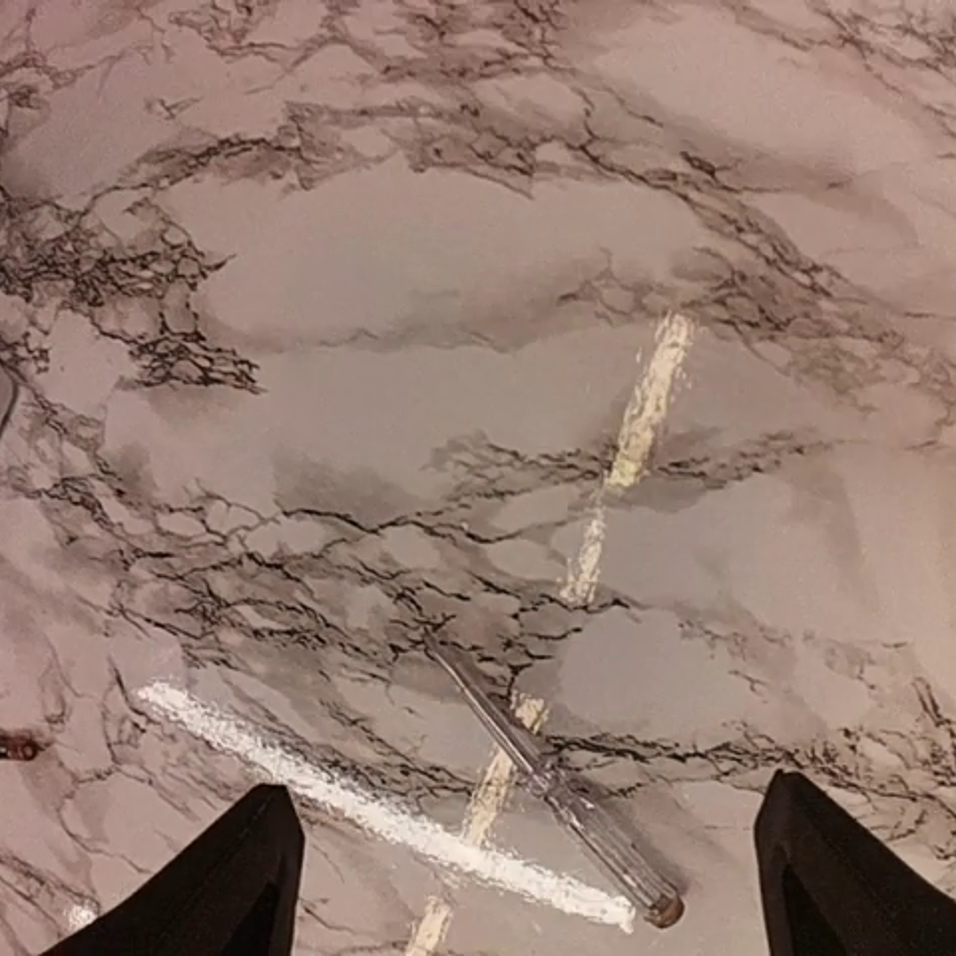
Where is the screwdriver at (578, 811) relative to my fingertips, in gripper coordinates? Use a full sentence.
The gripper should go 1.8 cm to the right, 11.0 cm down and 7.9 cm forward.
